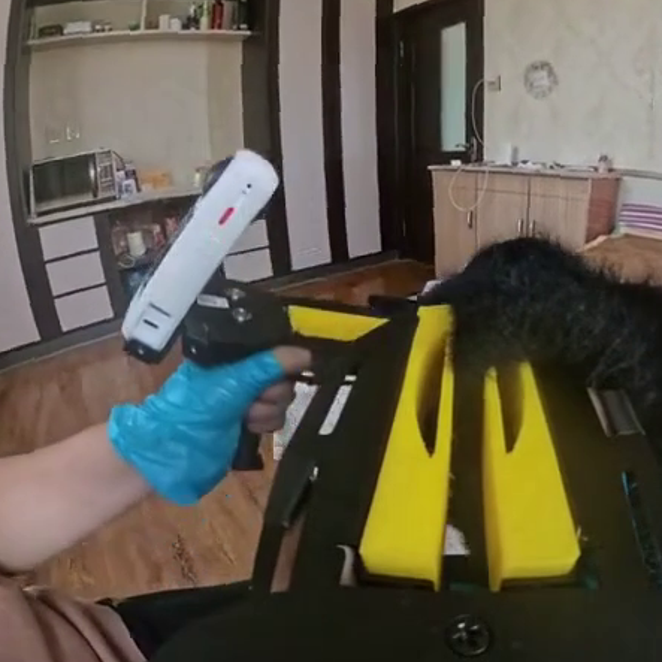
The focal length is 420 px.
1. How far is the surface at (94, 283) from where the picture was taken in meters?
2.96 meters
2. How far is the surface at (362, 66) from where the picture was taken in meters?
3.32 meters
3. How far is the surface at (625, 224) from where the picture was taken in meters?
2.02 meters
